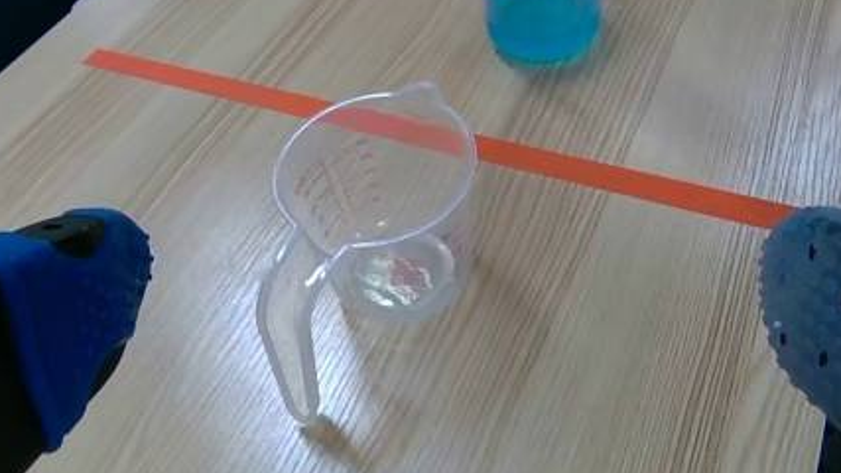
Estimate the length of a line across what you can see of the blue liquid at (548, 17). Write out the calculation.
True size ≈ 7.1 cm
Endpoints: (487, 17), (599, 17)
Size in pixels = 599 - 487 = 112 px
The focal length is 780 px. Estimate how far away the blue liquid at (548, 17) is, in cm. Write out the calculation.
Depth = focal length · true size / size in pixels = 780 · 7.1 / 112 = 49.4 cm
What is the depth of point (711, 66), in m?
0.485
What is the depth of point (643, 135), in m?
0.454
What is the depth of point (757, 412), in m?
0.335
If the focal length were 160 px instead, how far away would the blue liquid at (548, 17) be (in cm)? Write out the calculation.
Depth = focal length · true size / size in pixels = 160 · 7.1 / 112 = 10.1 cm
